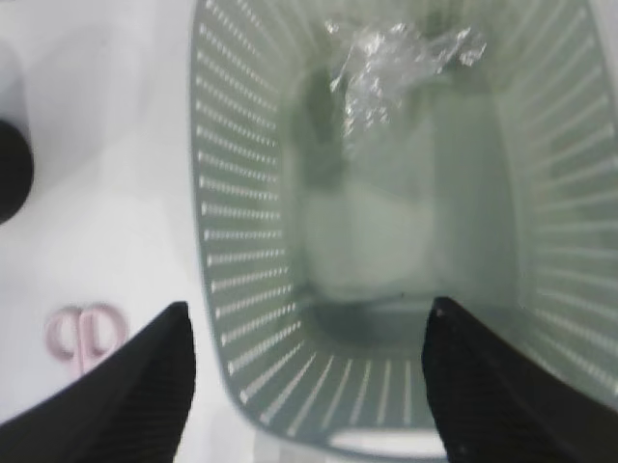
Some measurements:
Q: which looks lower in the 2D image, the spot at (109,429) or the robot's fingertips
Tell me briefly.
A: The spot at (109,429) is lower in the 2D image.
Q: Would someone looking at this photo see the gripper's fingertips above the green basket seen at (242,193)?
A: No.
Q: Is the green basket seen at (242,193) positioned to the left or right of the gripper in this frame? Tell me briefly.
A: left
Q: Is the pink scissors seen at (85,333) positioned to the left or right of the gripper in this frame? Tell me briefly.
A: left
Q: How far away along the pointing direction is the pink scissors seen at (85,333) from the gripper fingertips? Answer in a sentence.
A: The pink scissors seen at (85,333) are 14.7cm ahead.
